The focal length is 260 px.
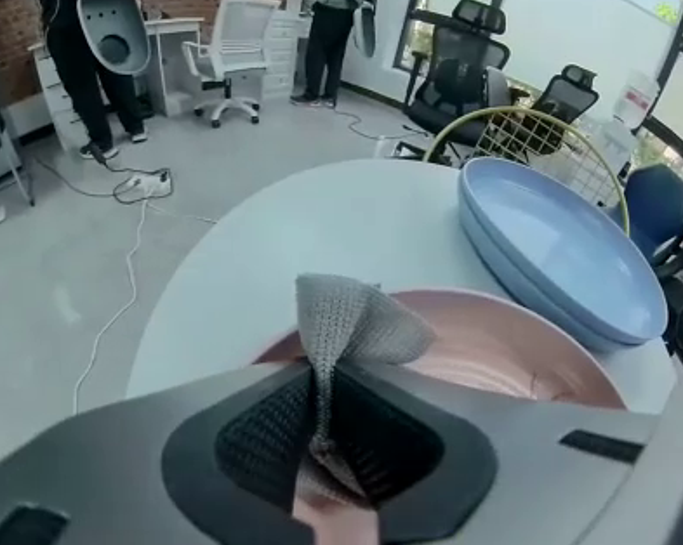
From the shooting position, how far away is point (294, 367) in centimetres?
9.1

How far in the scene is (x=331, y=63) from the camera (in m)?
1.872

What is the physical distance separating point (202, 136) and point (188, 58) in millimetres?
565

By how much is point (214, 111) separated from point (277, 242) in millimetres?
1893

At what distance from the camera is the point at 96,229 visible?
2.781 ft

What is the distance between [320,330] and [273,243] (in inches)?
4.69

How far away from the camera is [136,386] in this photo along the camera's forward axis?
11.0 cm

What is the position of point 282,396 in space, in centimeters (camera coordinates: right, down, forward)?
(-2.0, 4.3, 8.7)

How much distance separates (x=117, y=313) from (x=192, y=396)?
935 mm

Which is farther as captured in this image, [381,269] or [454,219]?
[454,219]

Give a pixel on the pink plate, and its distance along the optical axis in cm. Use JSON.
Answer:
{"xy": [506, 361], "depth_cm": 15.4}

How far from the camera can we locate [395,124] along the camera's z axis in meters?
2.201

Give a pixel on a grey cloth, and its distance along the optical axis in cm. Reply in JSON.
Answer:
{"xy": [350, 323], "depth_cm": 9.2}

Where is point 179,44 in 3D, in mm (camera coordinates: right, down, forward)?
(-1164, -1636, 1257)

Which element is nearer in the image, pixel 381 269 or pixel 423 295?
pixel 423 295

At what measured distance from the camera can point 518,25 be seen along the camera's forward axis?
152.8cm

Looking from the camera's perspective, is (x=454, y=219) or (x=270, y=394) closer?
(x=270, y=394)

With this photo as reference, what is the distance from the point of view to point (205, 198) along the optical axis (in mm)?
1098

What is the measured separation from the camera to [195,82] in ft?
5.042
